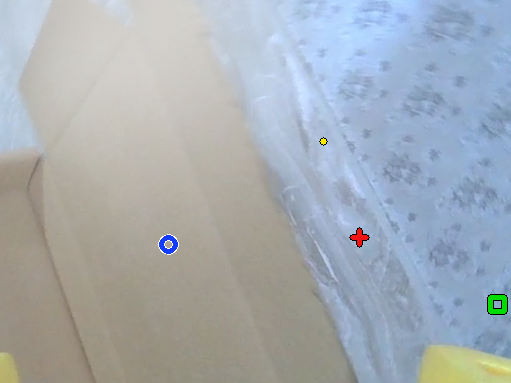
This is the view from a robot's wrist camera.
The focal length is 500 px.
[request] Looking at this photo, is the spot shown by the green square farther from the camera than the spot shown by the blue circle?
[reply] yes
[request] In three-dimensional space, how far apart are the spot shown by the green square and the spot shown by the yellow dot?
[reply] 10.7 inches
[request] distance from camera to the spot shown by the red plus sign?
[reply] 22.8 inches
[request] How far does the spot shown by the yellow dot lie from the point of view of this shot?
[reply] 23.6 inches
